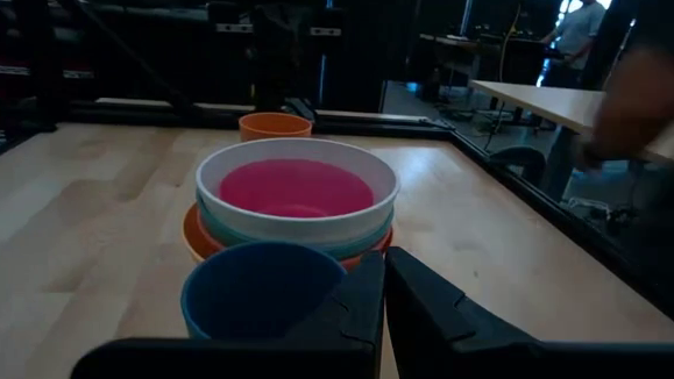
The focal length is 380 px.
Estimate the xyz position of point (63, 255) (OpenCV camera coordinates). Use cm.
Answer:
(-24.6, 5.9, 34.1)

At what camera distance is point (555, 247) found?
1.462 feet

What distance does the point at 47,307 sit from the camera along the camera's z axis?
0.931ft

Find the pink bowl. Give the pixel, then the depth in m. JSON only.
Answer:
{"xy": [296, 187], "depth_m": 0.353}

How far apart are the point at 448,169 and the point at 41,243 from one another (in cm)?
55.9

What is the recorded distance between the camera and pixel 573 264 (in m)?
0.415

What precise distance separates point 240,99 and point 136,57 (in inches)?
19.02

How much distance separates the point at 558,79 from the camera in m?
4.235

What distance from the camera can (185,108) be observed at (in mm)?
695

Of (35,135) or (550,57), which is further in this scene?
(550,57)

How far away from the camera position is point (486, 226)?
477 millimetres

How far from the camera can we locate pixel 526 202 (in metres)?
0.549

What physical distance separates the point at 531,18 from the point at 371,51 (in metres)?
3.034

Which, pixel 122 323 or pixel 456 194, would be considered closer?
pixel 122 323

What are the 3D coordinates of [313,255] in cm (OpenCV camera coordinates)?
(-1.2, 3.5, 19.8)

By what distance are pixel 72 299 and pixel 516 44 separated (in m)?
4.872

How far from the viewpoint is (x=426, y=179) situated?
59.4cm

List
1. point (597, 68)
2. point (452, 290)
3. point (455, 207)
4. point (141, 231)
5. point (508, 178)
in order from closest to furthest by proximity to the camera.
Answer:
point (452, 290) → point (141, 231) → point (455, 207) → point (508, 178) → point (597, 68)
